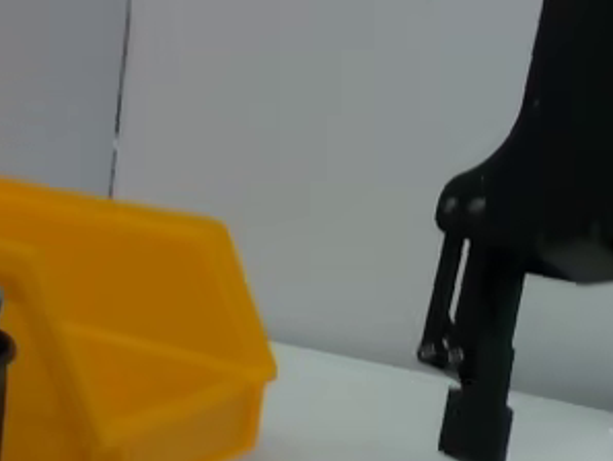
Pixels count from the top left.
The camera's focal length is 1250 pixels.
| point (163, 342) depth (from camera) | 55.5 centimetres |
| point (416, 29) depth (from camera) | 82.7 centimetres |
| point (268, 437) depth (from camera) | 65.1 centimetres |
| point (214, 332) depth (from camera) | 54.5 centimetres |
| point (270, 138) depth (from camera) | 86.2 centimetres |
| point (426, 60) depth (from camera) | 82.7 centimetres |
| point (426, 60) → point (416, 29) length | 2.1 centimetres |
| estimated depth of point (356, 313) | 86.0 centimetres |
